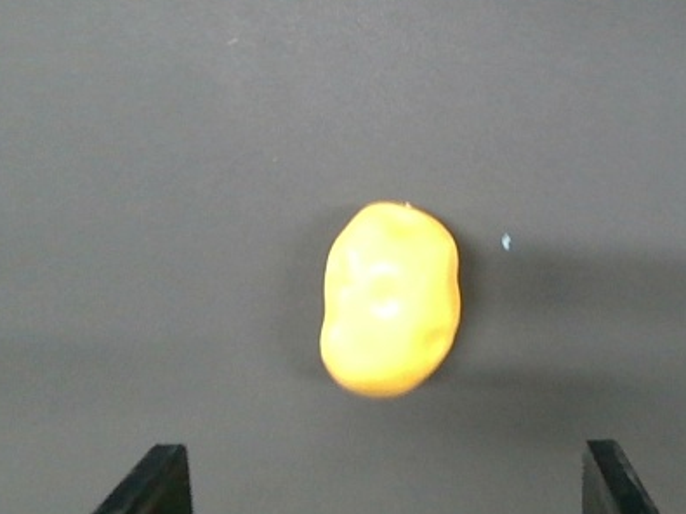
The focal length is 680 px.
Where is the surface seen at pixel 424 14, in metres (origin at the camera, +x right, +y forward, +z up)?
(0.041, 0.330, 0.121)

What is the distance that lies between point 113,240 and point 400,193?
0.509ft

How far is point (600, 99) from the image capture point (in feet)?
1.066

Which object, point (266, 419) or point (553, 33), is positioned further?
point (266, 419)

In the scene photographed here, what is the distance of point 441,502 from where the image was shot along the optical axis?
380mm

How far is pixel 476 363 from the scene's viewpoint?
362 millimetres

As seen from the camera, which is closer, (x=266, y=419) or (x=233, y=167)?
(x=233, y=167)

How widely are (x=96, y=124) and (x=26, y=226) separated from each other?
0.068 meters

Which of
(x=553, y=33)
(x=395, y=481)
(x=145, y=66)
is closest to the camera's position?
(x=553, y=33)

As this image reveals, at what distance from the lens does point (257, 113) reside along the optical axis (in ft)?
1.155

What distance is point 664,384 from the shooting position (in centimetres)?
34.9

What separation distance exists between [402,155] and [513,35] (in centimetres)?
8.2

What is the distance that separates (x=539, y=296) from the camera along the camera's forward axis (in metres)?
0.350

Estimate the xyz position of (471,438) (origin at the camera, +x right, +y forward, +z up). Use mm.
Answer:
(72, 371, -100)

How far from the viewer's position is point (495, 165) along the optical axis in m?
0.340

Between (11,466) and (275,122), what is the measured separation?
0.249 metres

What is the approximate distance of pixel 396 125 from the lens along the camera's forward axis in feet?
1.125

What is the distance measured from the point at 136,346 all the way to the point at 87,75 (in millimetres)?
146

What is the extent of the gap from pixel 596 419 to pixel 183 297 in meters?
0.235

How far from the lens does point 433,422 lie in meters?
0.372

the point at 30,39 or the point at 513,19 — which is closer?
the point at 513,19

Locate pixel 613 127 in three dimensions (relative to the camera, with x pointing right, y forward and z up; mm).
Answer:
(138, 327, 66)

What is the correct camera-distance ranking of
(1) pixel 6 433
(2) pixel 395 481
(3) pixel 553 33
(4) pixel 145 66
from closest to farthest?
(3) pixel 553 33, (4) pixel 145 66, (2) pixel 395 481, (1) pixel 6 433
